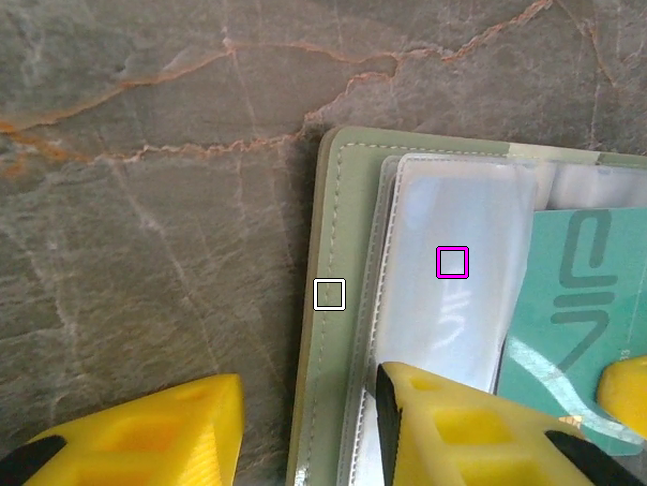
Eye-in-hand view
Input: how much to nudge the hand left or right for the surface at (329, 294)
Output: right 0.3 cm
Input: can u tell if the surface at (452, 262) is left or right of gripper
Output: right
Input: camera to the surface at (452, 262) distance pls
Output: ~9.9 cm
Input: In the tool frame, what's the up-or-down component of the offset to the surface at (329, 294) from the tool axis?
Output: up 2.2 cm
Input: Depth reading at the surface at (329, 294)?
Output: ~8.8 cm
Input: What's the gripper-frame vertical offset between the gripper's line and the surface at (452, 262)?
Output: up 2.2 cm
